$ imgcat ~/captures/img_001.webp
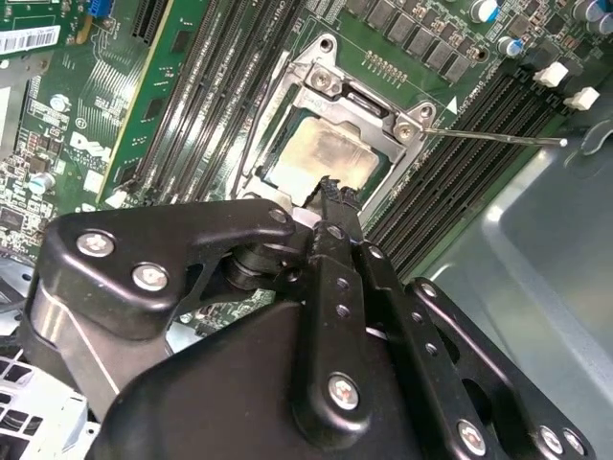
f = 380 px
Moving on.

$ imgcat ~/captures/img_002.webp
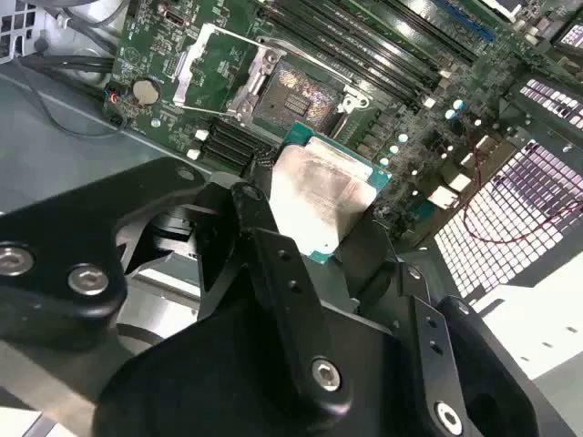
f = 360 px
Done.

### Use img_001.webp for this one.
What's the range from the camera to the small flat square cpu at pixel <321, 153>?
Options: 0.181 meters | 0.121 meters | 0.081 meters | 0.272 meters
0.181 meters

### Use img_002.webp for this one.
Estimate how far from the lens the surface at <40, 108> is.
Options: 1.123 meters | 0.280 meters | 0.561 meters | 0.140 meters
0.280 meters

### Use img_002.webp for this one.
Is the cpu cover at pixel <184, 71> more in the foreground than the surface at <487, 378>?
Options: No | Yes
No

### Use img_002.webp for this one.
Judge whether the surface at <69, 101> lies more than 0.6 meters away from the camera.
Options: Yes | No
No

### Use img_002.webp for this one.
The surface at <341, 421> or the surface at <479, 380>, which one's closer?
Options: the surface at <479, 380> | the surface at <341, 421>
the surface at <341, 421>

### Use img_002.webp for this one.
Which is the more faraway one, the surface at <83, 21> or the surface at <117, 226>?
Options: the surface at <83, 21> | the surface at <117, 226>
the surface at <83, 21>

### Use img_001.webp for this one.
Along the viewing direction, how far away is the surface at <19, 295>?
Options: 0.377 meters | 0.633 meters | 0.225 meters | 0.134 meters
0.225 meters

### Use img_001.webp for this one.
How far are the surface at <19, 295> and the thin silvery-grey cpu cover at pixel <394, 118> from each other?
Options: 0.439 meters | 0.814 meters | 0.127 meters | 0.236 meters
0.236 meters

